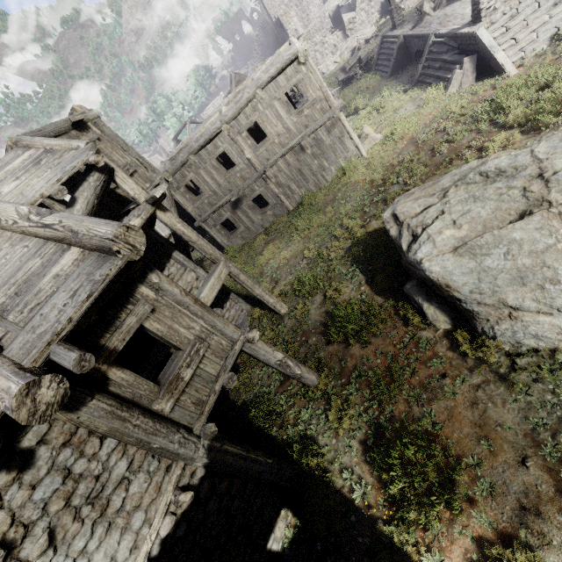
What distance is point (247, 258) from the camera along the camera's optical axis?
15.5m

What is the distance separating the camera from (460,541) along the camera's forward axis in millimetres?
4461

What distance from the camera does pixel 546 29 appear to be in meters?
10.6

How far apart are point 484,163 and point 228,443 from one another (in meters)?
8.12

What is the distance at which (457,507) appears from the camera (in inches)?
173

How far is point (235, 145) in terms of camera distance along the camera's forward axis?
45.2ft

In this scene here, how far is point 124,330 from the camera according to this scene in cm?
457

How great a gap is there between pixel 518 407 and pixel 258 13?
10192cm

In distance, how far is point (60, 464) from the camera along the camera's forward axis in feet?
12.5

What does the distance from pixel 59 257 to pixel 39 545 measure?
3817mm

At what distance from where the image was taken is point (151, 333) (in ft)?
16.8

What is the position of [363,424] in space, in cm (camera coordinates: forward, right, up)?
(639, 187, -327)

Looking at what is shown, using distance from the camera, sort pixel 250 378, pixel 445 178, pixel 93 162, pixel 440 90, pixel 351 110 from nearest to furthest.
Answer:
pixel 93 162, pixel 445 178, pixel 250 378, pixel 440 90, pixel 351 110

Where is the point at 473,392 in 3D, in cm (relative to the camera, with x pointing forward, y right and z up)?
(553, 379, -219)

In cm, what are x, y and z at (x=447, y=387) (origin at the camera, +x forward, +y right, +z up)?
(586, 347, -222)

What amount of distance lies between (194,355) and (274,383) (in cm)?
416

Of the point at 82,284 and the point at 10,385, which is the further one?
the point at 82,284

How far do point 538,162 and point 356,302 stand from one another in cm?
484

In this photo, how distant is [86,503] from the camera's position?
3959 mm

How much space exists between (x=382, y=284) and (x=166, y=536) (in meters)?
7.43

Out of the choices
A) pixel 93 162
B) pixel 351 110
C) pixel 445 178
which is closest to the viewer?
pixel 93 162

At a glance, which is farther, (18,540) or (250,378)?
(250,378)
